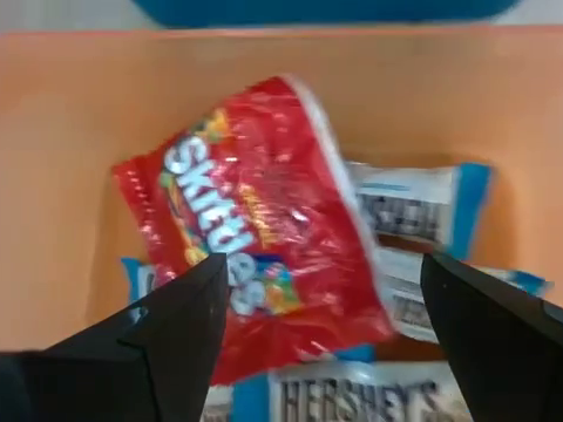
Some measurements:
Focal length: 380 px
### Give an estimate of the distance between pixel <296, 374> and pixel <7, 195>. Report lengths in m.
0.148 m

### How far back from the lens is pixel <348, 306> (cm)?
11.7 cm

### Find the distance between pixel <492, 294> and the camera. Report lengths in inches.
3.1 in

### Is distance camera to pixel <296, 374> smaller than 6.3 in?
Yes

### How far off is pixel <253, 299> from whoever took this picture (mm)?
119 mm

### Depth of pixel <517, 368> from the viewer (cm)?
6.8 cm

